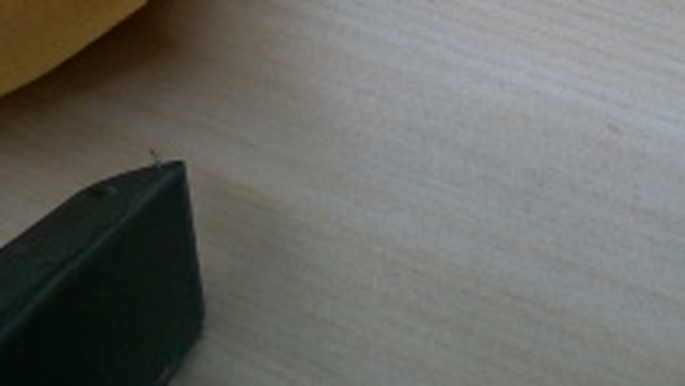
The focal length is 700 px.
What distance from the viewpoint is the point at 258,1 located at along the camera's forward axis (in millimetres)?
128

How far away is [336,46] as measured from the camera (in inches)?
4.77

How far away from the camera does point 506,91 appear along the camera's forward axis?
0.369 feet

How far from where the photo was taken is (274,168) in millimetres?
114

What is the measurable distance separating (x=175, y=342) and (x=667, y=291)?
66 millimetres

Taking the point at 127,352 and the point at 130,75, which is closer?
the point at 127,352

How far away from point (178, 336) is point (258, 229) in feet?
0.09

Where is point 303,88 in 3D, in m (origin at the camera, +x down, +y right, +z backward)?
(-0.018, -0.006, -0.119)

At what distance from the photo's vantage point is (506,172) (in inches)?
4.22

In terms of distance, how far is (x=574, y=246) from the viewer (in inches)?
3.98

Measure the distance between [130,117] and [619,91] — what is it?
0.08 metres

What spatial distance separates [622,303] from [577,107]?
3.2 cm

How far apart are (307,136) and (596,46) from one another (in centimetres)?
5.1

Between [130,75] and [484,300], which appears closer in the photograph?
[484,300]

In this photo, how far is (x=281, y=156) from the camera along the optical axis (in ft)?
0.38

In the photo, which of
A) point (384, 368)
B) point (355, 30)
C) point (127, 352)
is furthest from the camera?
point (355, 30)

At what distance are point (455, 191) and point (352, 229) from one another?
1.7 cm

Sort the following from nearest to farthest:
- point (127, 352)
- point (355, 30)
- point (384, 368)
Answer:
point (127, 352)
point (384, 368)
point (355, 30)

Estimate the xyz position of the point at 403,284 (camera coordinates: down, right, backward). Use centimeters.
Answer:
(1.3, 0.9, -10.3)

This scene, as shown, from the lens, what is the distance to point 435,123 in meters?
0.11

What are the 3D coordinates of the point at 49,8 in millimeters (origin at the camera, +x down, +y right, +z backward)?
(-22, -34, -88)

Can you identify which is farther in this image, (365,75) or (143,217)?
(365,75)

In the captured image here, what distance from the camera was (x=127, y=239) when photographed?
7.5 centimetres
